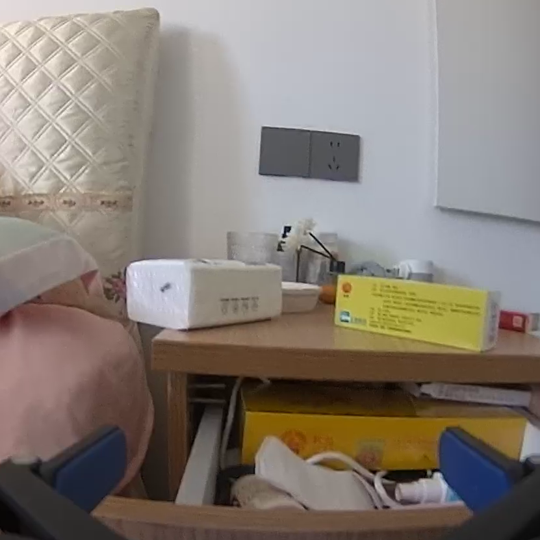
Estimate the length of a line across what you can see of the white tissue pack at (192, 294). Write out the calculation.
Actual size ≈ 15.7 cm
Edge pixels: (127, 294), (281, 294)
Size in the image = 281 − 127 = 154 px
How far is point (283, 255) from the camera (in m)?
0.765
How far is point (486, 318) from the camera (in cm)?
38.5
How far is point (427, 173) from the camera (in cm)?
82.2
